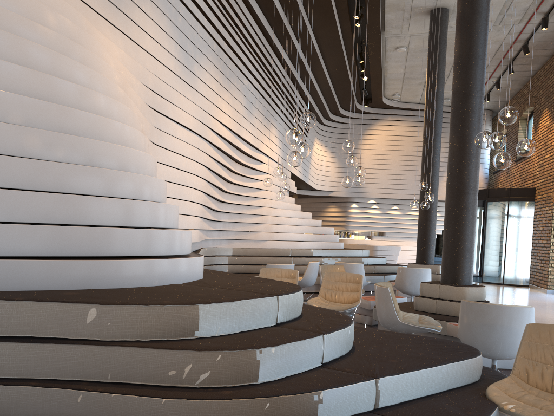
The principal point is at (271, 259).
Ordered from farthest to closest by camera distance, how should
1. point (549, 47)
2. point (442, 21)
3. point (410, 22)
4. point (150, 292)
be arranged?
point (549, 47) → point (410, 22) → point (442, 21) → point (150, 292)

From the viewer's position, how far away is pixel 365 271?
37.0 ft

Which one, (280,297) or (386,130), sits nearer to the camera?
(280,297)

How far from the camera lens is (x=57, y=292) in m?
2.42

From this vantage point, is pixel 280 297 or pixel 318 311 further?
pixel 318 311

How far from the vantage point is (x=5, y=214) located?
251cm

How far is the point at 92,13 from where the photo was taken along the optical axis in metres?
3.98

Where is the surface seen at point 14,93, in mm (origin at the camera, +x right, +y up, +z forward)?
(-1423, 916, 2639)

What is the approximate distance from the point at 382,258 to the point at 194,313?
403 inches

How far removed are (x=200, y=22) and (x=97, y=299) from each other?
5176mm

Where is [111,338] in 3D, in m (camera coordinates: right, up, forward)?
(-0.74, -0.36, 2.20)

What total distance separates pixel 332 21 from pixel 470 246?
21.7 ft

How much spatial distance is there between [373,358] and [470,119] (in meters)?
4.11

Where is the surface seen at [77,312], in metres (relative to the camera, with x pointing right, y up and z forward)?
(-0.89, -0.24, 2.19)

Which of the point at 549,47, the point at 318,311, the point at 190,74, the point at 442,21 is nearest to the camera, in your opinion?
the point at 318,311

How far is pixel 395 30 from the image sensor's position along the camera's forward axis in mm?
10999

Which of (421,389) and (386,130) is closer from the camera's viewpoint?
(421,389)

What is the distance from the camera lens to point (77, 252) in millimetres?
2708

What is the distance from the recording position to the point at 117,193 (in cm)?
301

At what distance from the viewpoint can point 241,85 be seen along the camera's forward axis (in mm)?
8059

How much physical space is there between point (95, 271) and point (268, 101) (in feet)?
26.5

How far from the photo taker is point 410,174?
58.8 ft

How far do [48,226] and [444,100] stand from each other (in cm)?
1674
